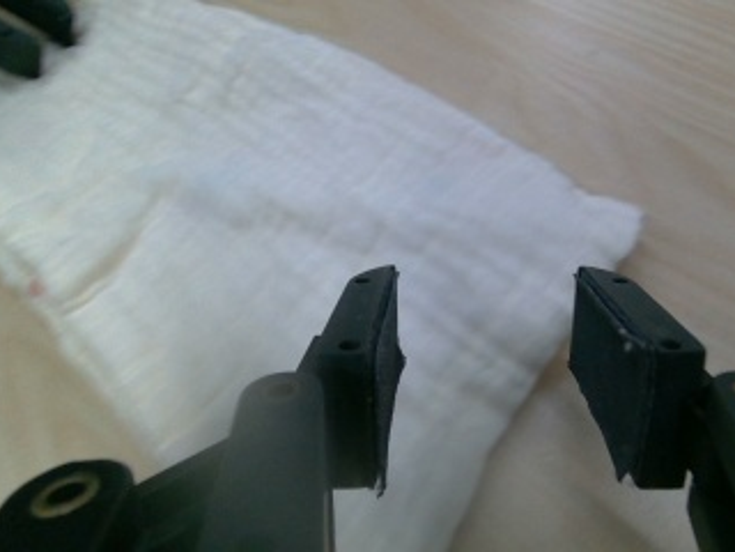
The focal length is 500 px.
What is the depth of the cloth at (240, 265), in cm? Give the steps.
Physical span ≈ 15.3 cm
Opposite edges: (143, 441), (356, 57)
Apparent span = √((356 - 143)² + (441 - 57)²) = 439 px
Depth = focal length × physical span / apparent span = 500 × 15.3 / 439 = 17.4 cm
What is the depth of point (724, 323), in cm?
12.7
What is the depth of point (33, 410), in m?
0.15
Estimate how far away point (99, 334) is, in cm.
15.7
